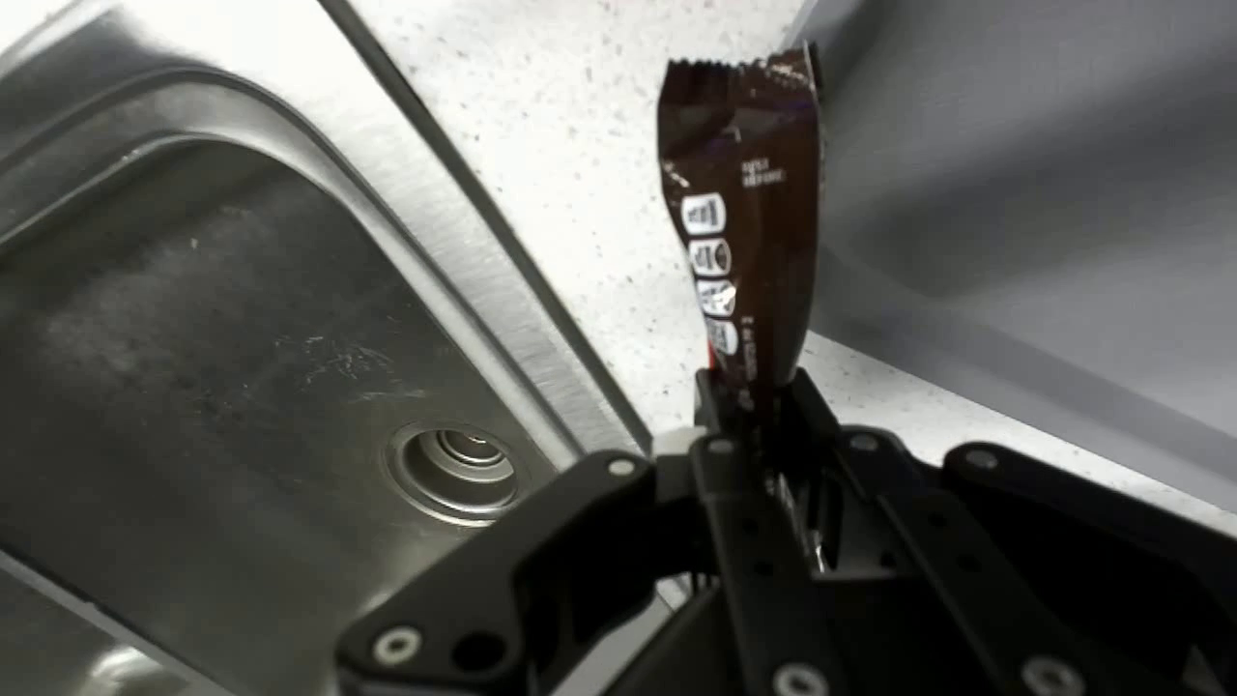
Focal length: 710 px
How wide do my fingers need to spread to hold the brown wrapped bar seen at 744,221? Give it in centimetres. 2.6
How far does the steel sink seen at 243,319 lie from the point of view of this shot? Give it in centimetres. 42.8
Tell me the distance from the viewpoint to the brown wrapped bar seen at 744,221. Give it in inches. 4.9
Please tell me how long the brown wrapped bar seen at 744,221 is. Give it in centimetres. 6.4
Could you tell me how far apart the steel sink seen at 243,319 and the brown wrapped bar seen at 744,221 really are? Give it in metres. 0.394
